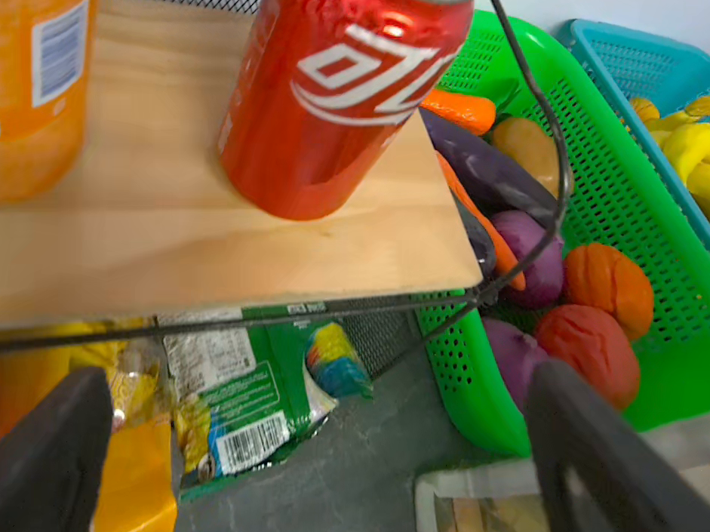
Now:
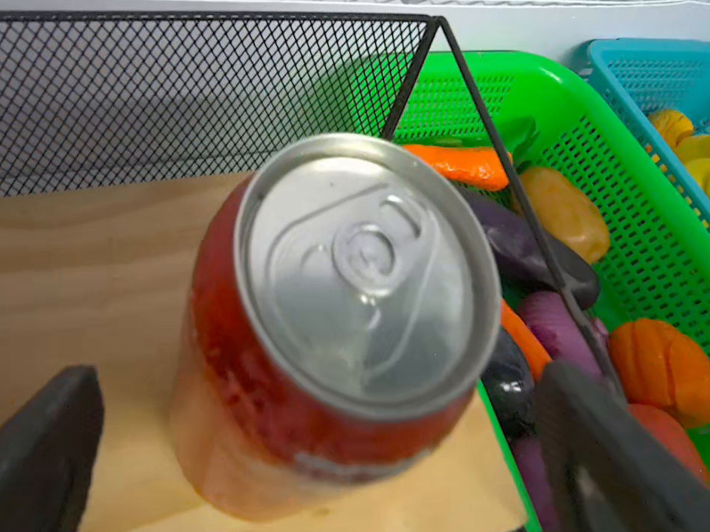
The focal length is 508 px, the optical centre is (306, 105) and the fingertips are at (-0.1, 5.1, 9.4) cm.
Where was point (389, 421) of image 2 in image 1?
[414, 1]
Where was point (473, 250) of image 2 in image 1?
out of view
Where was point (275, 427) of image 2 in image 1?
[340, 14]
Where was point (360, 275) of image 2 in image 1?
out of view
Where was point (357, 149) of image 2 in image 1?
out of view
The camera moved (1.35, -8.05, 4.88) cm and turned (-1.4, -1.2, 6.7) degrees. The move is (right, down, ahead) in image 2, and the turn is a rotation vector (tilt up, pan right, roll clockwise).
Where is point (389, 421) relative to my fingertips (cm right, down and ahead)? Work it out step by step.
Same point in image 1: (414, 1)
Lens distortion: small
Corrected for the turn = (414, 1) rotated by (1.4, 1.2, -6.7) degrees = (412, -25)
Parallax in y = -25 - 421 = -446 px
Pixels from centre = -25 - 105 = -130 px
Depth = (focal length * move down - pixels from centre * move ahead) / parallax = (508 * (-8.05) - (-130) * 4.88) / (-446) = (-4089.4 - (-634.4)) / (-446) = -3455 / (-446) = 7.7 cm
Right of the camera: about 1.3 cm
Down from the camera: about 4.5 cm
From the fingertips = (right, down, depth) - fingertips = (1.3, 4.5, 7.7) - (-0.1, 5.1, 9.4) = (1.4, -0.6, -1.7) cm
Between the fingers? maybe
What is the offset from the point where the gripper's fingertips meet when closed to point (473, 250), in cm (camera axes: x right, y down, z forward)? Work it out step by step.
Same point in image 1: out of view, so can't triangulate
Depth: about 10.3 cm
Right of the camera = (x - centre x) * depth / focal length = (473 - 306) * 10.3 / 508 = 3.4 cm
Down from the camera = (y - centre y) * depth / focal length = (250 - 105) * 10.3 / 508 = 2.9 cm
From the fingertips = (right, down, depth) - fingertips = (3.4, 2.9, 10.3) - (-0.1, 5.1, 9.4) = (3.5, -2.2, 0.9) cm
Between the fingers? no
